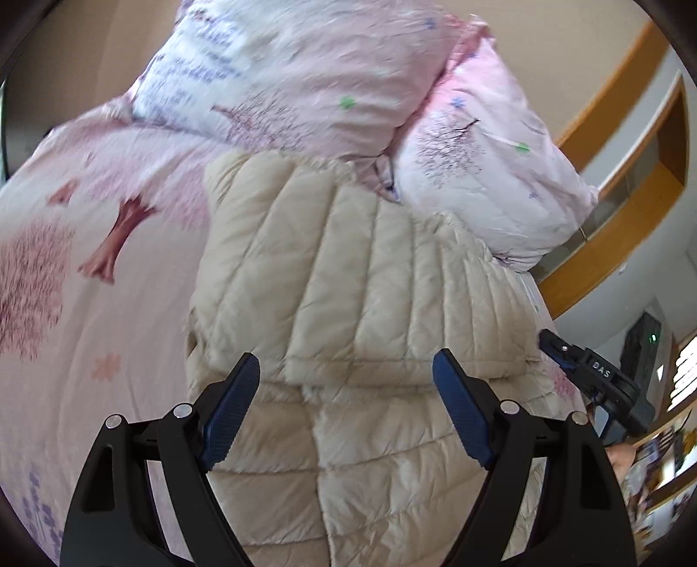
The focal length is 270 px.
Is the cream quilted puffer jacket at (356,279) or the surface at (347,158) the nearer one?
the cream quilted puffer jacket at (356,279)

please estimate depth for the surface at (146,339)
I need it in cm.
13.5 cm

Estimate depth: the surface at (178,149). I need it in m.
0.252 m

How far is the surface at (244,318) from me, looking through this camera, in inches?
5.8 in

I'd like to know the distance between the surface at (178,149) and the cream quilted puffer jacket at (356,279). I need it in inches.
10.9 in

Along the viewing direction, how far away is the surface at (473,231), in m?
0.475 m

